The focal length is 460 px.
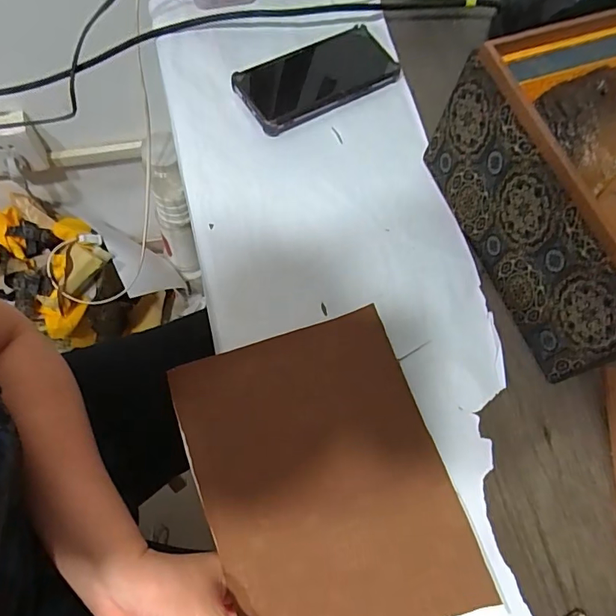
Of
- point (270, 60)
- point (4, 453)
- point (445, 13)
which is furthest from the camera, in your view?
point (445, 13)

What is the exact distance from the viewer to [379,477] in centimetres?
35.3

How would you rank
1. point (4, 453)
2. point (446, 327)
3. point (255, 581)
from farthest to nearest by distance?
point (446, 327) → point (255, 581) → point (4, 453)

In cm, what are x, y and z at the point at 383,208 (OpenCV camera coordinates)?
(7.1, -9.2, 46.8)

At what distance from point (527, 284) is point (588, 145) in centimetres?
12.3

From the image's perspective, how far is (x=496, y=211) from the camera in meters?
0.41

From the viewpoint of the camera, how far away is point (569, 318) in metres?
0.36

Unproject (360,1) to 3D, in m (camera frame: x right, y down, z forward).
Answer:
(0.057, -0.343, 0.584)

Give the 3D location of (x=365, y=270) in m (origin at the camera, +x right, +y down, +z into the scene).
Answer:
(0.052, -0.031, 0.438)

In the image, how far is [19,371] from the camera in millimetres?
327

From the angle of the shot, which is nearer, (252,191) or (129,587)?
(129,587)

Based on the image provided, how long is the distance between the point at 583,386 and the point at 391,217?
229mm

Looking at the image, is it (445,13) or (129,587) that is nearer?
(129,587)

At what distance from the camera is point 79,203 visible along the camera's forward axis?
971mm

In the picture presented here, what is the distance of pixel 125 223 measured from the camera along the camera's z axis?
1.04 m

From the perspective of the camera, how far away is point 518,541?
34.4 cm

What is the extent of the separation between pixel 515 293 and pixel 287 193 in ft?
0.74

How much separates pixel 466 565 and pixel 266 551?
15.1cm

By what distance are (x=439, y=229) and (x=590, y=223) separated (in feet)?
0.48

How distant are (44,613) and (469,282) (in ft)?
1.55

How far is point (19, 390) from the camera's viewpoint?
0.32 meters

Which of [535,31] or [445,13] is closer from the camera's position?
[535,31]

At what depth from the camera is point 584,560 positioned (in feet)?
1.12
